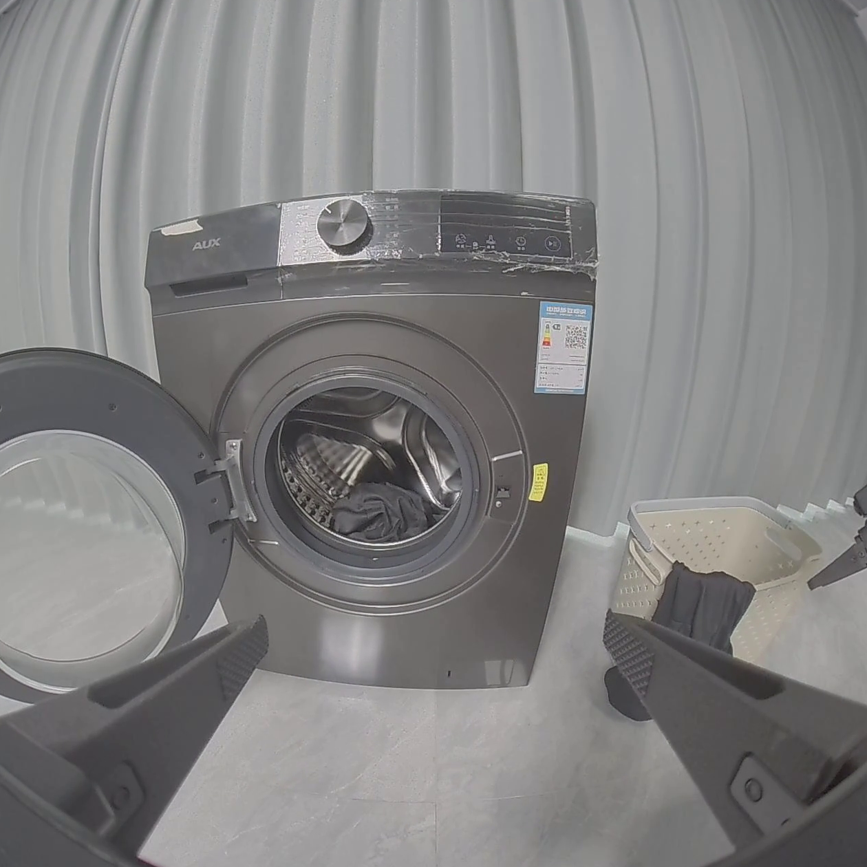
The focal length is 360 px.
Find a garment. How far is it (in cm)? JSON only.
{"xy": [376, 510], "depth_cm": 63.5}
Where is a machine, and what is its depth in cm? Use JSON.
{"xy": [403, 308], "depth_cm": 40.2}
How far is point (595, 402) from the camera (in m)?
1.019
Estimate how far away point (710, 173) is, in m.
0.718
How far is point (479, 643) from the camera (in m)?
0.577
